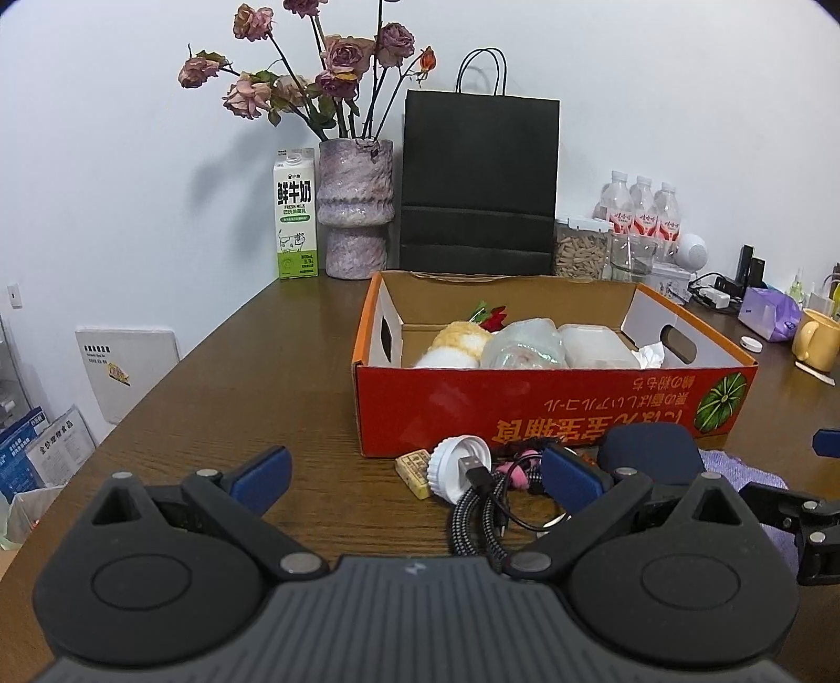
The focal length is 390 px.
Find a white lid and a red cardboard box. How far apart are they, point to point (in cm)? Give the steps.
White lid: at (451, 464), depth ≈ 21.6 cm
Red cardboard box: at (531, 415), depth ≈ 23.9 cm
Gap across the image ≈ 5.7 cm
Depth gap = 23.9 − 21.6 = 2.3 cm
Total distance = √(gap across the image² + depth gap²) = √(5.7² + 2.3²) = 6.1 cm
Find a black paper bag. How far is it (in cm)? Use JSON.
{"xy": [479, 184], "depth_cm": 58.2}
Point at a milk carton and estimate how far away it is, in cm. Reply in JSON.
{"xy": [295, 213], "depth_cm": 62.2}
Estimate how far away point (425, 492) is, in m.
0.223
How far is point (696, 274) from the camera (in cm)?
67.6
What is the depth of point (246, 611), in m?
0.044
